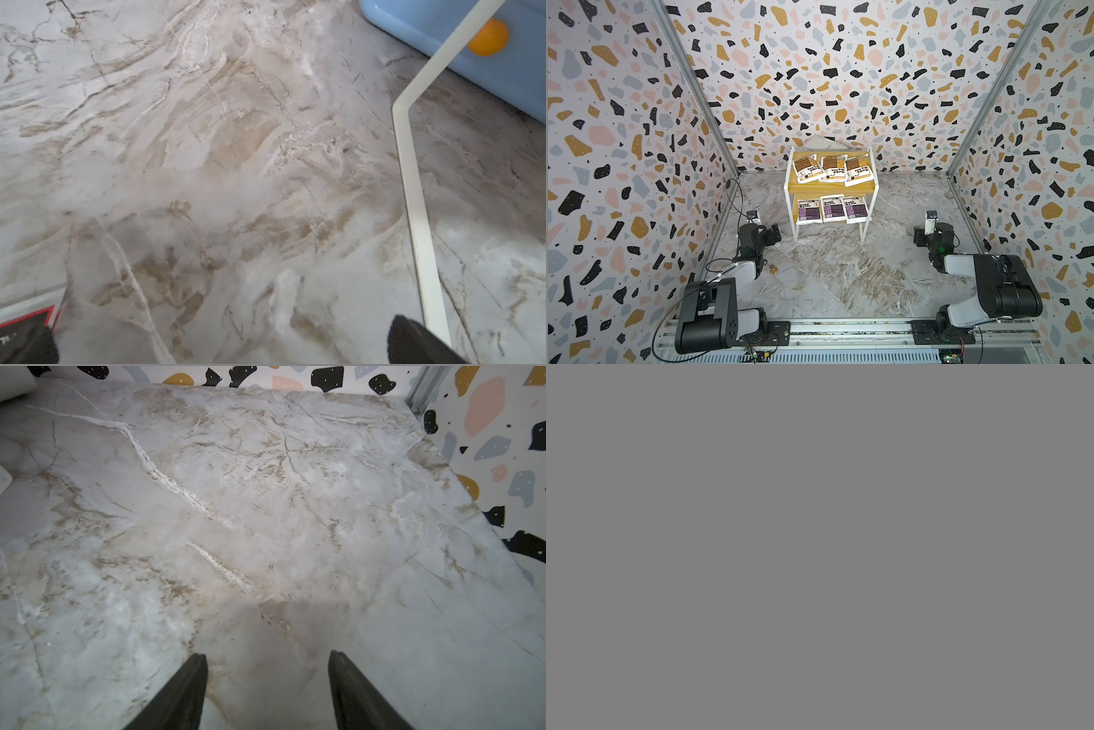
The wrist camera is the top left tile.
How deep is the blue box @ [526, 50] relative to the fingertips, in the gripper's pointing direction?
17.8cm
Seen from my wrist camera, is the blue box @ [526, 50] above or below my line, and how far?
up: 3.2cm
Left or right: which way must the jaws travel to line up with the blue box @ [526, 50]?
right
